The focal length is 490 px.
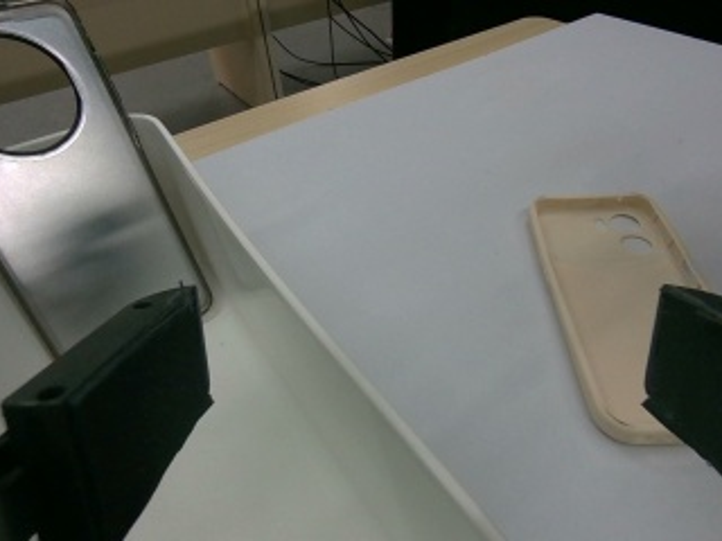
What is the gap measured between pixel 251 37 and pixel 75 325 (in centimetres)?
162.2

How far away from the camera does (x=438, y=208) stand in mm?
338

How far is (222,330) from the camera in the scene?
271 mm

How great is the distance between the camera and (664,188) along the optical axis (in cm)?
33.8

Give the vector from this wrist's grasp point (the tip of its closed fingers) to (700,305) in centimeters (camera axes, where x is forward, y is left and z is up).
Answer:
(-3.3, -4.2, 0.2)

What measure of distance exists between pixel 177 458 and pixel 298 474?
5.5 centimetres

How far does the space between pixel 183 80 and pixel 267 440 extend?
7.742 ft

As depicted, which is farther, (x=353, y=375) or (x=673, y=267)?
(x=673, y=267)

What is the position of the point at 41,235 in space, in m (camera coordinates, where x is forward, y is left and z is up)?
(0.236, 0.149, 0.016)

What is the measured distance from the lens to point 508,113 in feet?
1.410

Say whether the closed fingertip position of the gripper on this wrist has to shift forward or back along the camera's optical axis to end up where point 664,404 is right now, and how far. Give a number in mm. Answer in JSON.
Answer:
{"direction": "back", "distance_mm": 25}

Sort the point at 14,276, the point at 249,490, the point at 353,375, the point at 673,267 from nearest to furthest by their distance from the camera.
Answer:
the point at 353,375 → the point at 249,490 → the point at 14,276 → the point at 673,267

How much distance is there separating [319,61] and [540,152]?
79.34 inches

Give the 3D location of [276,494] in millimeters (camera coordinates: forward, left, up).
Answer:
(205, 35, -93)

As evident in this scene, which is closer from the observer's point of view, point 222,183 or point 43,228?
point 43,228

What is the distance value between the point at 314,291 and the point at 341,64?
202.0cm

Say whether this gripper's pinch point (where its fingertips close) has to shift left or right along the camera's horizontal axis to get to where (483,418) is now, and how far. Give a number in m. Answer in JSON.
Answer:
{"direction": "right", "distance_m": 0.040}

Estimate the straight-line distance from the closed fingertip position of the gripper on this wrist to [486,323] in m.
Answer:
0.158

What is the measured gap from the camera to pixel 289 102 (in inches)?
20.61

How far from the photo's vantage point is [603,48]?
0.517 metres

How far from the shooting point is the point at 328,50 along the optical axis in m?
2.143

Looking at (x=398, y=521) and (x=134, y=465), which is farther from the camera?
(x=398, y=521)

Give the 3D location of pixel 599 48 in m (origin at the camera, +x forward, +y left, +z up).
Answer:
(0.518, -0.260, 0.243)

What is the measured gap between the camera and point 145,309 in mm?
86

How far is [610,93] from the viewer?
1.458 ft

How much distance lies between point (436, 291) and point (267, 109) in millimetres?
328

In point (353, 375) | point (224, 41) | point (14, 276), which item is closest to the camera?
point (353, 375)
